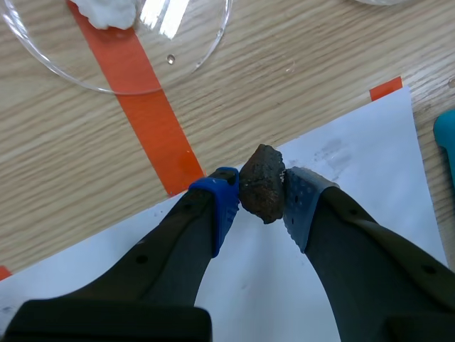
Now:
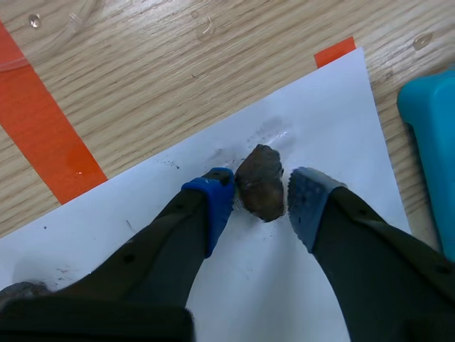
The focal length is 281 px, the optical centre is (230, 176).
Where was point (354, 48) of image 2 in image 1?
[401, 86]
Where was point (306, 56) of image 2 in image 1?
[363, 90]
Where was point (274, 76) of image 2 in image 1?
[338, 105]
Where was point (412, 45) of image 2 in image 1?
[447, 84]
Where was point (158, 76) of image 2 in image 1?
[252, 102]
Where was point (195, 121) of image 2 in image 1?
[275, 137]
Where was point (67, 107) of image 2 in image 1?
[184, 122]
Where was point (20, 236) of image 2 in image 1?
[136, 220]
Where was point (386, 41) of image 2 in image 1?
[426, 81]
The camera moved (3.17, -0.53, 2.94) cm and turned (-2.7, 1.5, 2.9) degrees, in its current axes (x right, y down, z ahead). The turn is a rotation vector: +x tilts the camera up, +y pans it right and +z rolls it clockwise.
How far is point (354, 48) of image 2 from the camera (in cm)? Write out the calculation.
Match in image 1: (401, 86)
Lens distortion: small
With the camera's turn undone = (401, 86) rotated by (2.7, -1.5, -2.9) degrees = (389, 64)
Disparity in x = 389 - 354 = 35 px
Pixels from centre = 389 - 230 = 159 px
Depth = (focal length * move right - pixels from centre * move ahead) / disparity = (281 * 3.17 - 159 * 2.94) / 35 = (890.77 - 467.46) / 35 = 423.31 / 35 = 12.1 cm
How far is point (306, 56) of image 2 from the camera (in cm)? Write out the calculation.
Match in image 1: (363, 90)
Lens distortion: small
With the camera's turn undone = (363, 90) rotated by (2.7, -1.5, -2.9) degrees = (351, 70)
Disparity in x = 351 - 306 = 45 px
Pixels from centre = 351 - 230 = 121 px
Depth = (focal length * move right - pixels from centre * move ahead) / disparity = (281 * 3.17 - 121 * 2.94) / 45 = (890.77 - 355.74) / 45 = 535.03 / 45 = 11.9 cm
